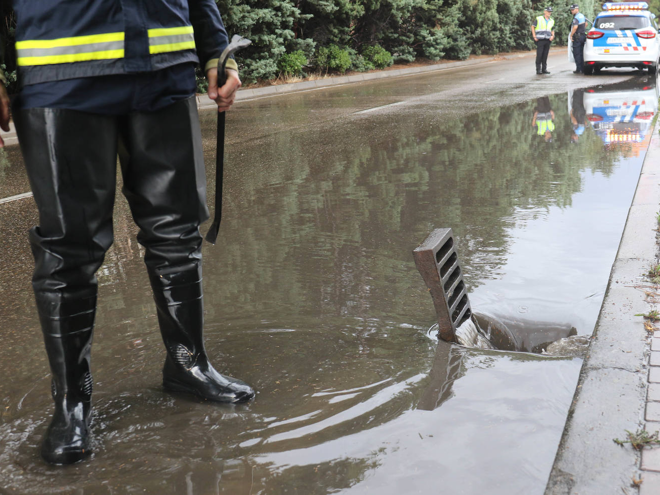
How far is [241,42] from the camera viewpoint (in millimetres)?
2319

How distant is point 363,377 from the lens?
2.61 metres

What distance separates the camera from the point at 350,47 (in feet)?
74.4

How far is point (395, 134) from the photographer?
358 inches

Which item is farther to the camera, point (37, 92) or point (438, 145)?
point (438, 145)

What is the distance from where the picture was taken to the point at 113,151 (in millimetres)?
2159

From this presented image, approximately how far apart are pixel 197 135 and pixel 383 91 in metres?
14.6

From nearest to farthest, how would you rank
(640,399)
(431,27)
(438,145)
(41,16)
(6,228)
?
(41,16)
(640,399)
(6,228)
(438,145)
(431,27)

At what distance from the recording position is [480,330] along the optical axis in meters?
3.19

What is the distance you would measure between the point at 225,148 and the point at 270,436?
259 inches

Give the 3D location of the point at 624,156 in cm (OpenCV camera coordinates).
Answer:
(290, -90, 710)

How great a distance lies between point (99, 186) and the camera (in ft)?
7.00

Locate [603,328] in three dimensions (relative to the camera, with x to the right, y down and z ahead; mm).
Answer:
(1110, 327, 2931)

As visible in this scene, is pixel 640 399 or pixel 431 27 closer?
pixel 640 399

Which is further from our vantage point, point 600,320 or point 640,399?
point 600,320

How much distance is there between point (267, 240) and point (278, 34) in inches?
586

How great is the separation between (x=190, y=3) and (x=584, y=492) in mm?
1898

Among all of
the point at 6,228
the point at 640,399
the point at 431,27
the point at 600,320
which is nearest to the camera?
the point at 640,399

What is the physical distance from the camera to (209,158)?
816 cm

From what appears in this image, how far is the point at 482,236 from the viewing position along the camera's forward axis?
14.8 feet

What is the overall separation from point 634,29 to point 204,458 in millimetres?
18834

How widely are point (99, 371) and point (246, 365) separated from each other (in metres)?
0.56

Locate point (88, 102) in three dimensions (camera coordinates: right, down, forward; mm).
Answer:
(-677, -405, 2033)
